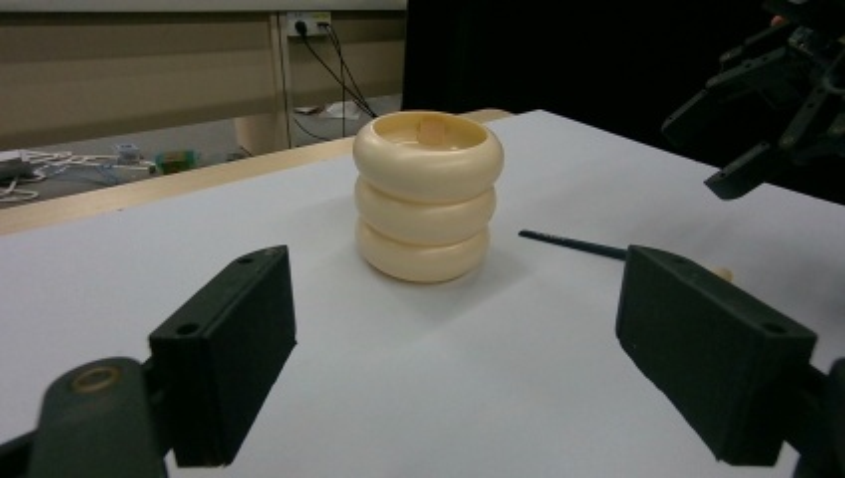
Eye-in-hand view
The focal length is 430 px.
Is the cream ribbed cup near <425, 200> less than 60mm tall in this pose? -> No.
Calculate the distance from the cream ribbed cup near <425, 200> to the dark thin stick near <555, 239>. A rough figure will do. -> About 155mm.
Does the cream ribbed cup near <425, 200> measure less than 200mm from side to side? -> Yes.
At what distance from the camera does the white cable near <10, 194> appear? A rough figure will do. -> About 1797mm.
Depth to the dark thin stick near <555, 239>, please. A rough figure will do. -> About 375mm.
